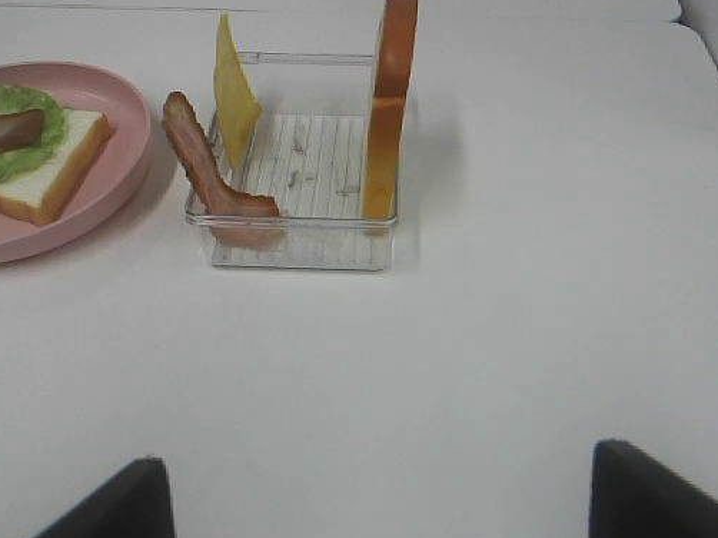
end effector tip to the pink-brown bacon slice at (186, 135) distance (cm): 36.6
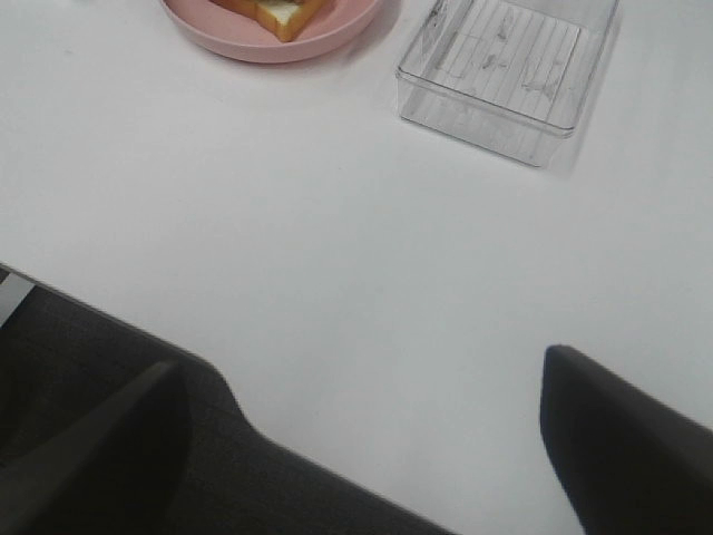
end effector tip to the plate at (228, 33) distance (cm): 42.5
